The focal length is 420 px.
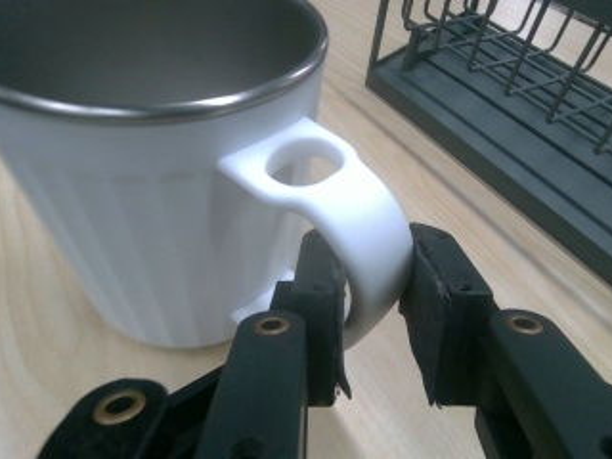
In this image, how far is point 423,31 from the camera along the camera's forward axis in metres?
0.263

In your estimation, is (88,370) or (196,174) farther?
(88,370)

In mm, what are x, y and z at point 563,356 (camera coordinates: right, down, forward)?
(37, 18, 57)

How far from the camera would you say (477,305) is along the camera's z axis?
7.0 centimetres

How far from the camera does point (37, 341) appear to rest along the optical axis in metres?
0.156

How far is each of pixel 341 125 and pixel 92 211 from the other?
7.33 inches

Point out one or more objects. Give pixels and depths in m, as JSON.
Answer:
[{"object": "mug", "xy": [123, 173], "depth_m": 0.091}]

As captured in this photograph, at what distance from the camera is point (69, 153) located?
87mm

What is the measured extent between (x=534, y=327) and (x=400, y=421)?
0.307 feet

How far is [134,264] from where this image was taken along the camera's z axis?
98 millimetres

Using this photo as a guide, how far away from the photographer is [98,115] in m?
0.076

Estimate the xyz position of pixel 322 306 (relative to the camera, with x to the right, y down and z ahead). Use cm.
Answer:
(0.3, 1.4, 7.4)

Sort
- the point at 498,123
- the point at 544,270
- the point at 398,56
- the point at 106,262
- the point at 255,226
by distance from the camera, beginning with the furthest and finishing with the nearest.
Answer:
the point at 398,56 > the point at 498,123 > the point at 544,270 > the point at 106,262 > the point at 255,226

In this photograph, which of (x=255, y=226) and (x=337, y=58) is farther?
(x=337, y=58)

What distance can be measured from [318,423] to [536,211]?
0.158 m

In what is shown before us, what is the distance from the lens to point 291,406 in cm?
5.2

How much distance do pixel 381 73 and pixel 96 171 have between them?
23.7cm

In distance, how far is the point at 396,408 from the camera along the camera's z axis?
14.6 centimetres
